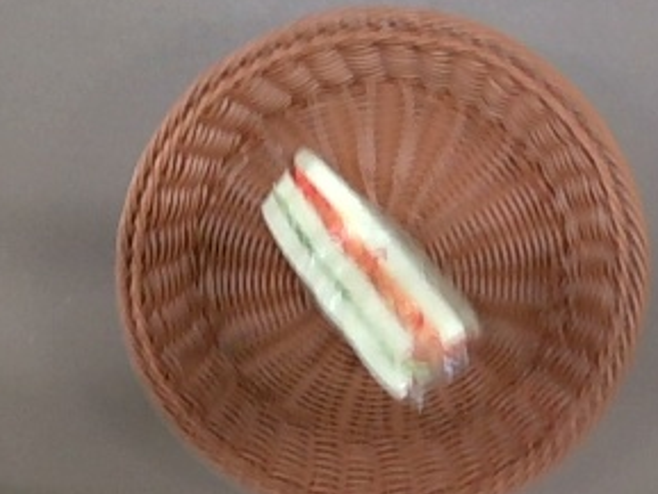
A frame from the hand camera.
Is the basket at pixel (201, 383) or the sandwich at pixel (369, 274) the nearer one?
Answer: The sandwich, I think.
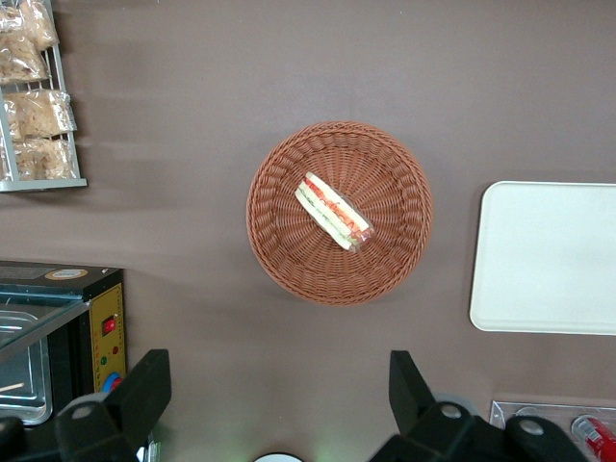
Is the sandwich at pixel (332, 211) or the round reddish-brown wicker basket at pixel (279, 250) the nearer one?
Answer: The sandwich, I think.
